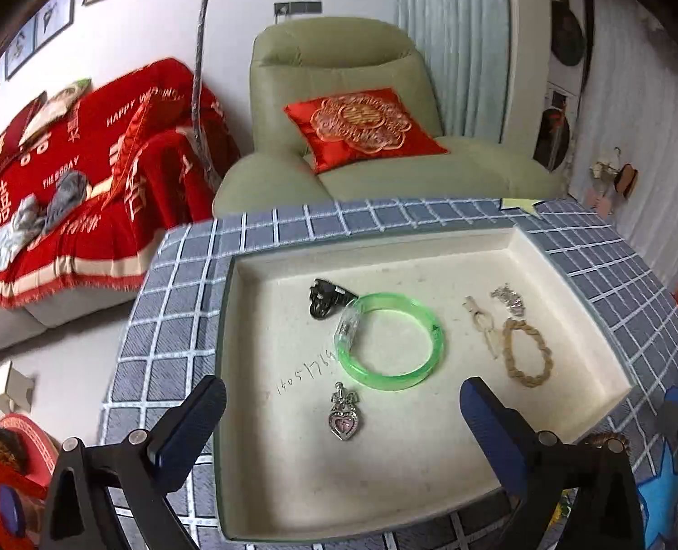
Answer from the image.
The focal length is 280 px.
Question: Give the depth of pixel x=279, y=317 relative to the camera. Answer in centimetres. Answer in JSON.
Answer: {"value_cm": 21.5}

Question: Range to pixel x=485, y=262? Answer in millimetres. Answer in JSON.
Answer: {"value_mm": 258}

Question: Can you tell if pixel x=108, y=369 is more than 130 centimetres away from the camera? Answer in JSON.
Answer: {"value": false}

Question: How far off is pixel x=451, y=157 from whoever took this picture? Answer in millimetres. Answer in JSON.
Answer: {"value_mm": 737}

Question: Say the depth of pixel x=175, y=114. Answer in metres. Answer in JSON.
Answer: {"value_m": 0.766}

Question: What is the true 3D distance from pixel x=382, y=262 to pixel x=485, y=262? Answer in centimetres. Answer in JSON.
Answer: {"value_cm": 10.9}

